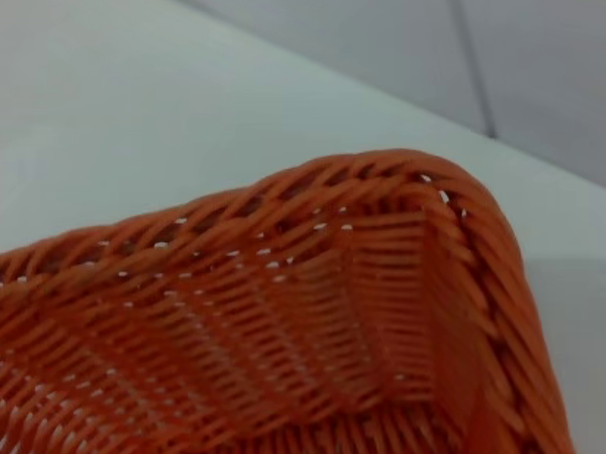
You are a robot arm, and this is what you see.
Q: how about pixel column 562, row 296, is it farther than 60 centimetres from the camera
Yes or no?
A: no
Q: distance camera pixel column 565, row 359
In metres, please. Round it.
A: around 0.29 metres
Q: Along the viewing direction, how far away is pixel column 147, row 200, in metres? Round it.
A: around 0.39 metres
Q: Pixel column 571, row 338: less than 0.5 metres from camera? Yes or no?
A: yes
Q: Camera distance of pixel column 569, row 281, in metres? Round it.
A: around 0.31 metres
